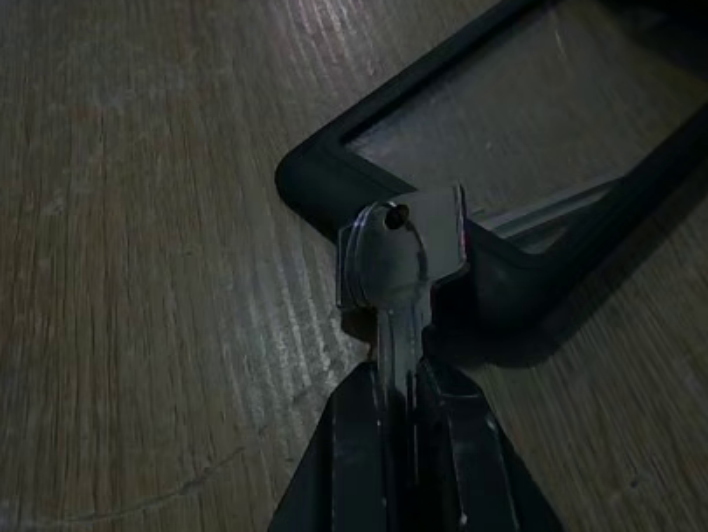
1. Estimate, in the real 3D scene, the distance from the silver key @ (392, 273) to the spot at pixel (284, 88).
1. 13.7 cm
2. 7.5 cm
2
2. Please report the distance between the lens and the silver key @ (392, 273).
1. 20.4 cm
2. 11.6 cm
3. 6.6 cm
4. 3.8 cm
2
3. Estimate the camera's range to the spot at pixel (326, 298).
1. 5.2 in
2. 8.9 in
1
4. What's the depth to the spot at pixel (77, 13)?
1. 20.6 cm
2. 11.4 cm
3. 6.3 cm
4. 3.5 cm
1
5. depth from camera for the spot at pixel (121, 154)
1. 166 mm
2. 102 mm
1
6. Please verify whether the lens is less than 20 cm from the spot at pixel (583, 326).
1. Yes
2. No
1
